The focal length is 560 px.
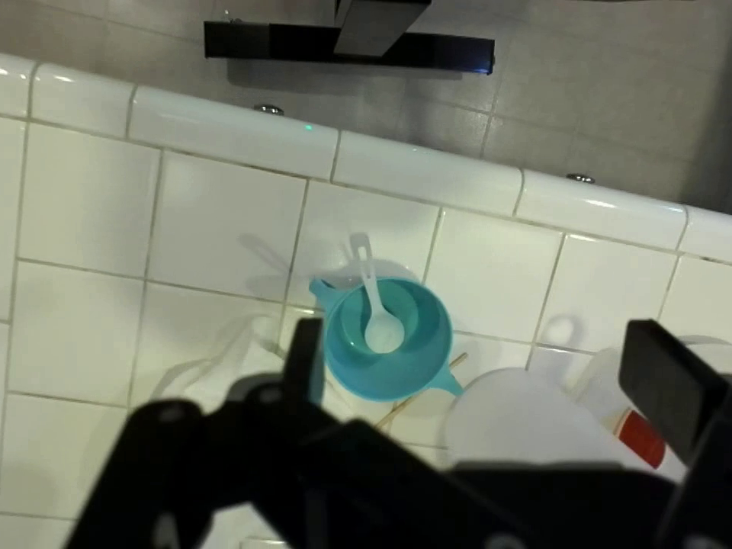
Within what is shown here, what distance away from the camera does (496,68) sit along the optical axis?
1.330 m

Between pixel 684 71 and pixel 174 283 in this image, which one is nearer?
pixel 174 283

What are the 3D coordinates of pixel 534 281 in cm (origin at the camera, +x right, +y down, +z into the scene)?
(14.6, 0.6, 48.3)

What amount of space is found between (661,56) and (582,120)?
0.245 metres

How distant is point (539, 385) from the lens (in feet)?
1.539

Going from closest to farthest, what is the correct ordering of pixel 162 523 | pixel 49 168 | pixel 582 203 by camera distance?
1. pixel 162 523
2. pixel 49 168
3. pixel 582 203

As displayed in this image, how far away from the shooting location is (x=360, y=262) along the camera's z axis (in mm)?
463

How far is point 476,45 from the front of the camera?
123.6cm

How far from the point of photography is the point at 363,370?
1.506ft

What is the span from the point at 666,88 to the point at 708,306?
3.635 ft

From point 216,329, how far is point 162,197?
11.4 centimetres

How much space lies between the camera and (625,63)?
136.7cm

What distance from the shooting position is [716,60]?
1.396 metres

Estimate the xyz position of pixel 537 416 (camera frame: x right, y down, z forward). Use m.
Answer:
(0.127, 0.106, 0.414)

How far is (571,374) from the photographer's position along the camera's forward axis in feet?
1.670

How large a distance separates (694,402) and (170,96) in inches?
15.99

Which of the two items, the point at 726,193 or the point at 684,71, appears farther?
the point at 726,193
